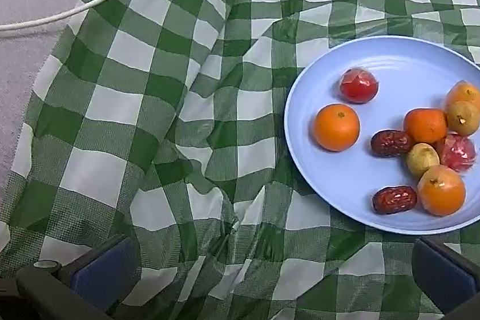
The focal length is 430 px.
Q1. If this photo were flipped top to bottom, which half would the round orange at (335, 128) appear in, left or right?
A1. Right

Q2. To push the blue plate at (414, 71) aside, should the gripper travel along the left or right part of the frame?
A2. Right

